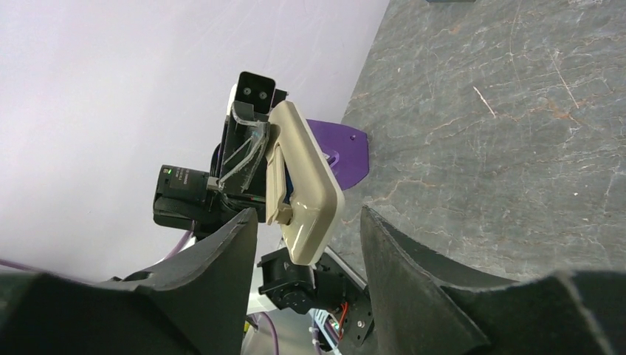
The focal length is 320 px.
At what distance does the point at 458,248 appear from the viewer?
392 millimetres

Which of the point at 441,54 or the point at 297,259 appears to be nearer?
the point at 297,259

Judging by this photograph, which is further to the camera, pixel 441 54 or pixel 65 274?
pixel 65 274

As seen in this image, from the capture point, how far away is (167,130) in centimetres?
67.5

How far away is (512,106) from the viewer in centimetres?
38.8

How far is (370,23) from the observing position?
0.78m

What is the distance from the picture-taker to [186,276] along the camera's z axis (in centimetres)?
7.2

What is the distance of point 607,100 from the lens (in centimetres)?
30.5

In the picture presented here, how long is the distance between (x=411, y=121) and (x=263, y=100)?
29.1cm

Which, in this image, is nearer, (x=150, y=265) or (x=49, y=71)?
(x=49, y=71)

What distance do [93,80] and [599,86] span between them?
772 millimetres

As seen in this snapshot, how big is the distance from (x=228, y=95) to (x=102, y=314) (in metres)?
0.71

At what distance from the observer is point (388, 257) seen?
93 millimetres

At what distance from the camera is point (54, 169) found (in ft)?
2.03

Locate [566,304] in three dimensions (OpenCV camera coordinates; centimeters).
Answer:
(2.7, 1.3, 3.3)

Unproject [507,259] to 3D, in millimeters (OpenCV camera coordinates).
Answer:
(210, 87, 338)

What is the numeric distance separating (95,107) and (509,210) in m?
0.72

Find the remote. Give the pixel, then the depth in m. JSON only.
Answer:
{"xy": [301, 186], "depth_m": 0.170}
